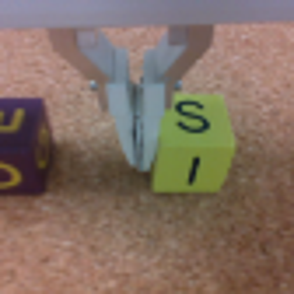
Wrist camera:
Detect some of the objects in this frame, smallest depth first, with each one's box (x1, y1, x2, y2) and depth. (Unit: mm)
1. yellow-green letter cube: [150, 94, 234, 192], 153 mm
2. purple letter cube: [0, 98, 52, 196], 159 mm

